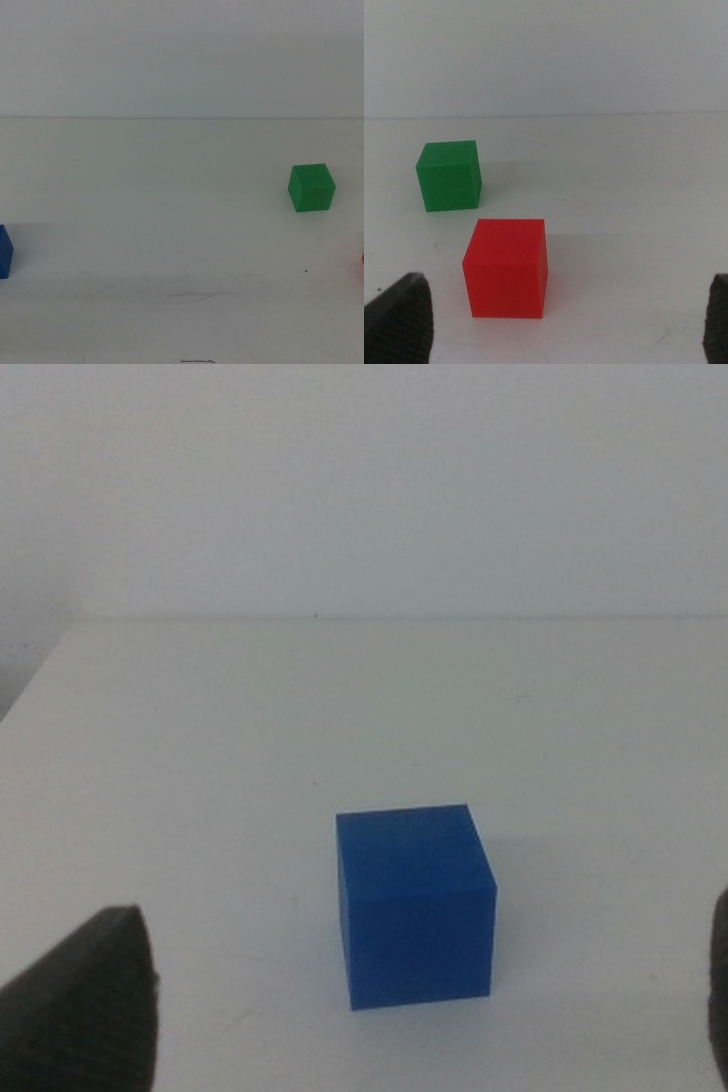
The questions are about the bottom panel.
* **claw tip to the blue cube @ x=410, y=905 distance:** 18.9 cm.
